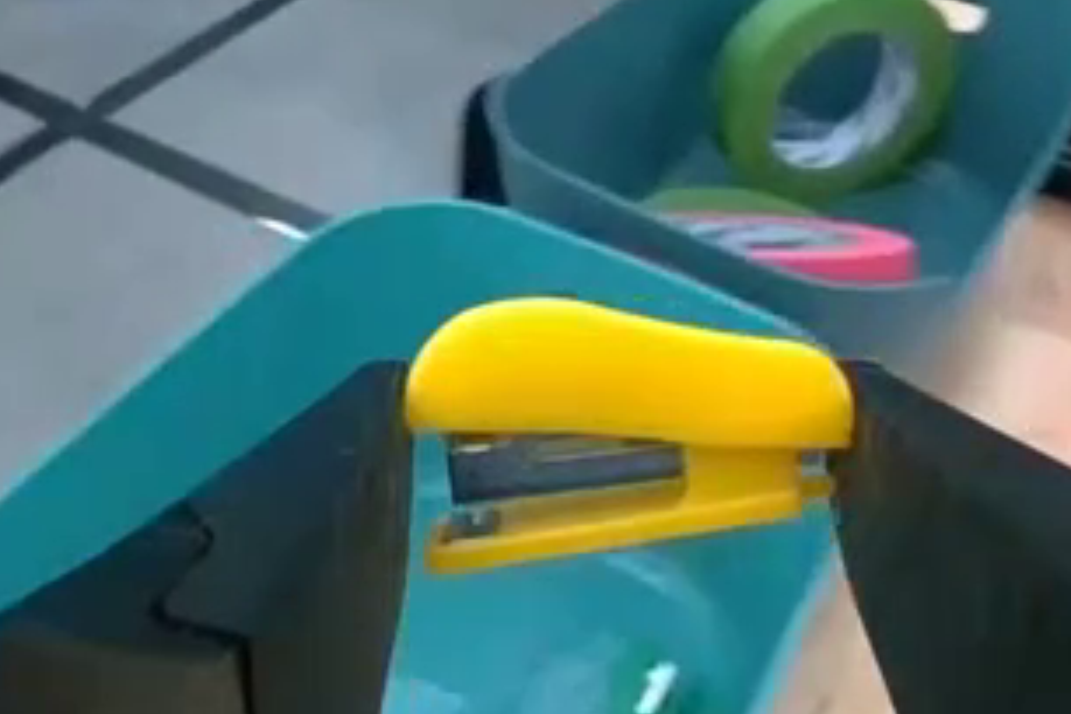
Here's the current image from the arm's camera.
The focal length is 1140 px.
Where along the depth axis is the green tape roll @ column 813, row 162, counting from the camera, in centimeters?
Somewhere near 56.0 cm.
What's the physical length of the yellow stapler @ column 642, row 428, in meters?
Probably 0.036 m.
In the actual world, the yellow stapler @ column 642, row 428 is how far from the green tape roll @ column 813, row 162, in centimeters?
About 48.4 cm.
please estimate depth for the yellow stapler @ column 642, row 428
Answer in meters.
The camera is 0.096 m from the yellow stapler @ column 642, row 428.
